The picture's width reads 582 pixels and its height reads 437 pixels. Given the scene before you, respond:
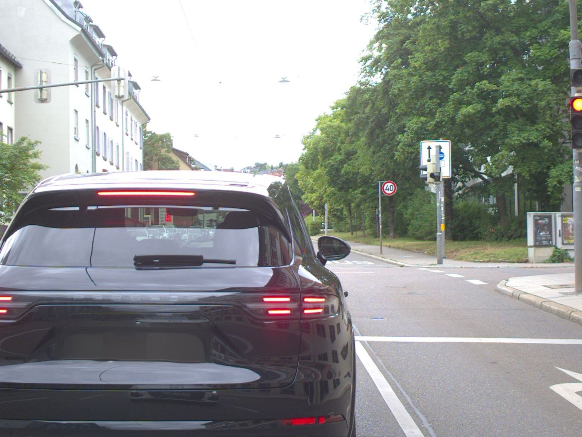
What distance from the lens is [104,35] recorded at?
3133 inches

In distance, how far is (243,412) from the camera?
17.5ft

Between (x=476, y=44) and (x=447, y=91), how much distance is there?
12.2ft

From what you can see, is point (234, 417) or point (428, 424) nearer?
point (234, 417)

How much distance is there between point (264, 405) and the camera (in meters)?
5.37

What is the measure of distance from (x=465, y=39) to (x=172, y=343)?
39523 mm

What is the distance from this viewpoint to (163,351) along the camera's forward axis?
5.29 meters

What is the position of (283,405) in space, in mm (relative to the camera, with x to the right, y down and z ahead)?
(-33, 793, 5322)

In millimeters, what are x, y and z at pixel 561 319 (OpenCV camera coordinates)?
(3694, 1366, 17035)

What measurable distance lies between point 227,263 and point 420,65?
159ft

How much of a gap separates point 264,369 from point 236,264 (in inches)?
18.6

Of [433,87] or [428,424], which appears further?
[433,87]

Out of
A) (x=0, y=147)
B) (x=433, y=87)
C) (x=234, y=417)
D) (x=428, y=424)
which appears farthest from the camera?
(x=0, y=147)

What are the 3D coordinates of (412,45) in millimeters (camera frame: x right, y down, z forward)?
(4997, -7058, 51335)

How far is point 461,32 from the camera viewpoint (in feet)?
145

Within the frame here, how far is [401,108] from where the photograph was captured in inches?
2124

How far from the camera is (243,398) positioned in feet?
17.4

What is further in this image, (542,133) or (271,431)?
(542,133)

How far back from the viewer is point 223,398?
5.21 meters

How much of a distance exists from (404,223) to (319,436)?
232 ft

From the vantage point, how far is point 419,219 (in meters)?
72.7

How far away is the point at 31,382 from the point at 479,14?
38.3 meters

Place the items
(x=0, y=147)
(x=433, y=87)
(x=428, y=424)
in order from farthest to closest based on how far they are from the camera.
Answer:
(x=0, y=147) → (x=433, y=87) → (x=428, y=424)
